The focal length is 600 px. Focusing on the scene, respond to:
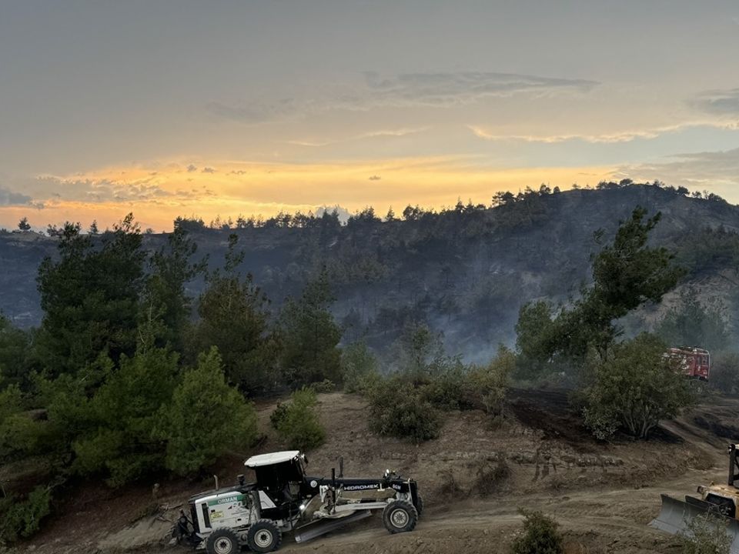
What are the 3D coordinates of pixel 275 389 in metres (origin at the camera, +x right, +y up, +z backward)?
(-5.20, -6.29, -33.70)

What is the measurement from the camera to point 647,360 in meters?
22.3

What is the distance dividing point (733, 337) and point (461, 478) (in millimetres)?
56168

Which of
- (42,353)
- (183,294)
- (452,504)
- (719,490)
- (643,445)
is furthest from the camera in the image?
(183,294)

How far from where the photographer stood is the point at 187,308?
36.3 m

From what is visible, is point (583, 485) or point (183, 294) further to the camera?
point (183, 294)

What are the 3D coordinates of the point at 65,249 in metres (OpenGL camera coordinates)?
(-16.16, 1.45, -32.44)

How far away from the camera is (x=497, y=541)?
14.2m

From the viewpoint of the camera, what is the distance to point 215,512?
52.1ft

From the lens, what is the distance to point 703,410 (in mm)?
32248

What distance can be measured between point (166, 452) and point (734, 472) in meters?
17.3

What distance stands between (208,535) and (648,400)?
15913mm

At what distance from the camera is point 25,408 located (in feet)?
99.0

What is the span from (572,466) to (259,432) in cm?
1187

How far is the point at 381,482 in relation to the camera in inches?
628

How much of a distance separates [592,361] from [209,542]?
61.3 ft

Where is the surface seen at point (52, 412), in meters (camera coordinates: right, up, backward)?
(-11.53, -4.95, -22.20)

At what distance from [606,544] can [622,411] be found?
9.34 meters

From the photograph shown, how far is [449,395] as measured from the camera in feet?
81.9

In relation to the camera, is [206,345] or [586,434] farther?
[206,345]

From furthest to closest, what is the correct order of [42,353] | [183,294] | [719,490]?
[183,294]
[42,353]
[719,490]

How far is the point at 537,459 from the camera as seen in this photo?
20.2 meters

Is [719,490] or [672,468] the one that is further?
[672,468]
